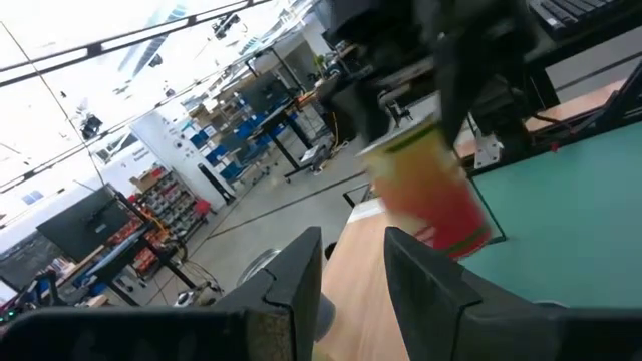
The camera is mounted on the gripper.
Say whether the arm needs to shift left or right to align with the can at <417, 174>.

right

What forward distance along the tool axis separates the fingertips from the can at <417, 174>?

~12.2 centimetres

